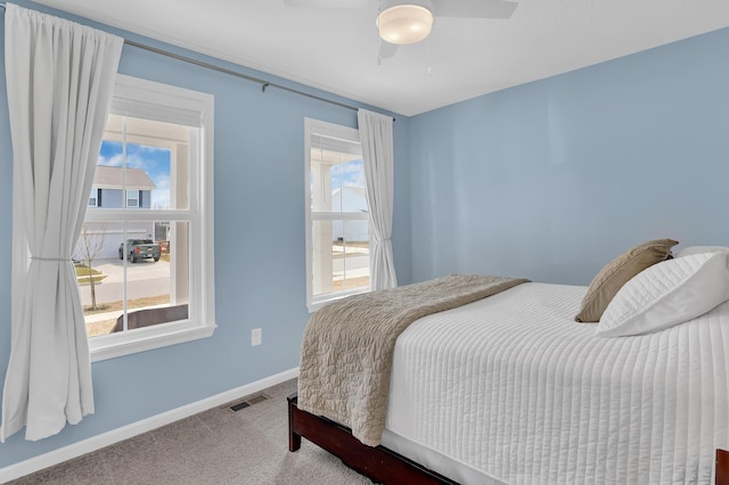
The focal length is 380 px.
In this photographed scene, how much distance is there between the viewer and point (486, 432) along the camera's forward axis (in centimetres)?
130

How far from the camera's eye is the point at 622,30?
95.2 inches

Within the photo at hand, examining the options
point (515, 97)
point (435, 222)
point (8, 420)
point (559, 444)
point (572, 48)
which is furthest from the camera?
point (435, 222)

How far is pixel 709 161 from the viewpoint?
8.16 ft

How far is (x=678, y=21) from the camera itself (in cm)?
233

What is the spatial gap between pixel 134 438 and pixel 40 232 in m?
1.27

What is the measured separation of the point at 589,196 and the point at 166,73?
3173mm

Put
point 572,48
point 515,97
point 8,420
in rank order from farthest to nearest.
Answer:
point 515,97 > point 572,48 > point 8,420

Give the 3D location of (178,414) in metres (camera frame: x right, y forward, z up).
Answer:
(-1.20, 2.44, -1.11)

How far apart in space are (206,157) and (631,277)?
2.54 m

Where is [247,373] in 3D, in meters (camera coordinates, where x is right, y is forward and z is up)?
(-0.88, 2.84, -0.99)

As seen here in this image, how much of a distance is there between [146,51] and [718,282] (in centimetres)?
302

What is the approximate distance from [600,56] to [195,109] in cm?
294

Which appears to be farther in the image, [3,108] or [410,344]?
[3,108]

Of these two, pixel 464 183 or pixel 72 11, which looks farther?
pixel 464 183

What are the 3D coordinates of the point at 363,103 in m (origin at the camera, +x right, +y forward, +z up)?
(-0.01, 3.72, 1.37)

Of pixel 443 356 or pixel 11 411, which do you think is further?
pixel 11 411

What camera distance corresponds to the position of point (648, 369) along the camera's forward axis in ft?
3.41

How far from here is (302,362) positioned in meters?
1.90

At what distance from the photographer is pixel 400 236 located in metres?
4.17

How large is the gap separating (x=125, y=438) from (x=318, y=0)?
257cm

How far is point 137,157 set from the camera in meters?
2.41

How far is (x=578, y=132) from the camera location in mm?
3031
